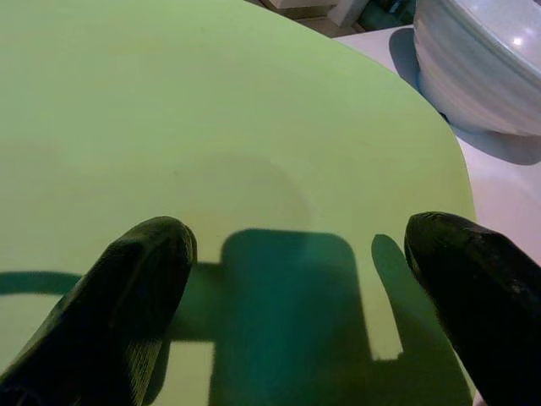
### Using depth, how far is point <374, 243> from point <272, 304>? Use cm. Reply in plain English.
Estimated: 4.6 centimetres.

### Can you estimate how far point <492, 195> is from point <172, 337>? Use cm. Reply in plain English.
21.4 centimetres or so.

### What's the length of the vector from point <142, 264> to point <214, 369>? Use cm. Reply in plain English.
3.8 centimetres or so.

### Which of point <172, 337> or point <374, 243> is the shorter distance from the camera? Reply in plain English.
Closer: point <172, 337>

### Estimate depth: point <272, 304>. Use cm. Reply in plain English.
Approximately 10.3 centimetres.

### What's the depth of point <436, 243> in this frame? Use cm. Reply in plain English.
The depth is 8.6 centimetres.

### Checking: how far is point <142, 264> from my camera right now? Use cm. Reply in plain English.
Depth: 7.1 centimetres.

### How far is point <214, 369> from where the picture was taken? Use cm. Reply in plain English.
That's 8.9 centimetres.

